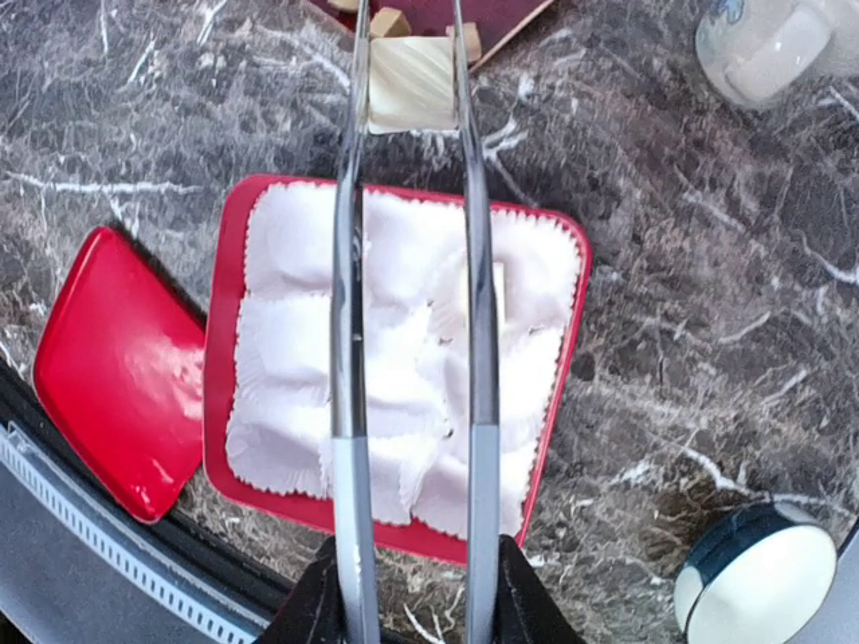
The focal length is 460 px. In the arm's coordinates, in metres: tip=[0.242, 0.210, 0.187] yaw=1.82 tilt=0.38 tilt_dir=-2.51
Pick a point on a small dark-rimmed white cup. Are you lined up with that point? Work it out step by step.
Small dark-rimmed white cup: pixel (754, 581)
Spot straight below the gripper: (462, 393)
Offset right in the picture: about 0.178 m
Offset up in the picture: about -0.106 m
Picture right, in the arm's axes = (cos(yaw), sin(yaw)) = (cos(1.82), sin(1.82)) = (-0.247, 0.969)
Picture up, in the arm's axes = (-sin(yaw), cos(yaw)) = (-0.969, -0.247)
Move = offset right * picture right + offset up * picture up = 0.178 * (-0.247, 0.969) + (-0.106) * (-0.969, -0.247) = (0.059, 0.199) m
New position = tip + move = (0.242, 0.210) + (0.059, 0.199) = (0.301, 0.409) m
Length of the move = sqrt(0.059^2 + 0.199^2) = 0.208 m
Lined up (within 0.02 m)? 0.208 >= 0.02, so no
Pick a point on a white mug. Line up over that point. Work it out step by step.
White mug: pixel (772, 46)
Spot straight below the gripper: (462, 393)
Offset right in the picture: about 0.159 m
Offset up in the picture: about 0.177 m
Picture right, in the arm's axes = (cos(yaw), sin(yaw)) = (cos(1.82), sin(1.82)) = (-0.247, 0.969)
Picture up, in the arm's axes = (-sin(yaw), cos(yaw)) = (-0.969, -0.247)
Move = offset right * picture right + offset up * picture up = 0.159 * (-0.247, 0.969) + 0.177 * (-0.969, -0.247) = (-0.211, 0.110) m
New position = tip + move = (0.242, 0.210) + (-0.211, 0.110) = (0.031, 0.320) m
Length of the move = sqrt((-0.211)^2 + 0.110^2) = 0.238 m
Lined up before moving (within 0.02 m)? 0.238 >= 0.02, so no
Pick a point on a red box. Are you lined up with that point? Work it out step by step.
Red box: pixel (230, 337)
Spot straight below the gripper: (462, 393)
Offset right in the picture: about -0.132 m
Offset up in the picture: about 0.029 m
Picture right, in the arm's axes = (cos(yaw), sin(yaw)) = (cos(1.82), sin(1.82)) = (-0.247, 0.969)
Picture up, in the arm's axes = (-sin(yaw), cos(yaw)) = (-0.969, -0.247)
Move = offset right * picture right + offset up * picture up = -0.132 * (-0.247, 0.969) + 0.029 * (-0.969, -0.247) = (0.005, -0.135) m
New position = tip + move = (0.242, 0.210) + (0.005, -0.135) = (0.247, 0.075) m
Length of the move = sqrt(0.005^2 + (-0.135)^2) = 0.135 m
Lined up (within 0.02 m)? 0.135 >= 0.02, so no
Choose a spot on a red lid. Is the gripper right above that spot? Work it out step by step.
Red lid: pixel (114, 377)
Spot straight below the gripper: (462, 393)
Offset right in the picture: about -0.271 m
Offset up in the picture: about -0.010 m, after correcting for the viewing angle (in raw pixels, the point is above the landing spot)
Picture right, in the arm's axes = (cos(yaw), sin(yaw)) = (cos(1.82), sin(1.82)) = (-0.247, 0.969)
Picture up, in the arm's axes = (-sin(yaw), cos(yaw)) = (-0.969, -0.247)
Move = offset right * picture right + offset up * picture up = -0.271 * (-0.247, 0.969) + (-0.010) * (-0.969, -0.247) = (0.077, -0.260) m
New position = tip + move = (0.242, 0.210) + (0.077, -0.260) = (0.319, -0.050) m
Length of the move = sqrt(0.077^2 + (-0.260)^2) = 0.271 m
Lined up (within 0.02 m)? 0.271 >= 0.02, so no
